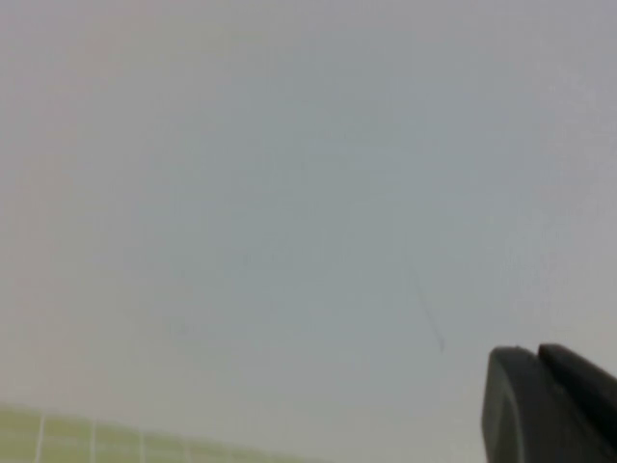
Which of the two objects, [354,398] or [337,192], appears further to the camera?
[354,398]

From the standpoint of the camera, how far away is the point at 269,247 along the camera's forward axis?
56.5 cm

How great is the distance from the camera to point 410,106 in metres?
0.54

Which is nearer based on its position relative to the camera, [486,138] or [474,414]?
[486,138]

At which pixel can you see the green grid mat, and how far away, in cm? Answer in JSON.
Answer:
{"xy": [88, 439], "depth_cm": 55.6}

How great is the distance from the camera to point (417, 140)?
0.55 metres

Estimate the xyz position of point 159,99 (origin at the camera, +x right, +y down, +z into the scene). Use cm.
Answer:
(-11.9, -11.4, 47.6)

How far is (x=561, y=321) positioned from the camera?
699 millimetres

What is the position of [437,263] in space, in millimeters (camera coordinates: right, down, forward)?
(141, 26, 624)

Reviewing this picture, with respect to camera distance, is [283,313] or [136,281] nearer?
[136,281]

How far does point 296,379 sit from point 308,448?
97 millimetres

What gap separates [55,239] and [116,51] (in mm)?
169

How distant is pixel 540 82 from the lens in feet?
1.84

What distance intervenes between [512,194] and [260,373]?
0.32 metres

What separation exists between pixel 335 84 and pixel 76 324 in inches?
12.65

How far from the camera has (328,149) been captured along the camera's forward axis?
1.752 ft

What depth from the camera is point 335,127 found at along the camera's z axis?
0.53 meters

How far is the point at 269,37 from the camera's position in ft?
1.56
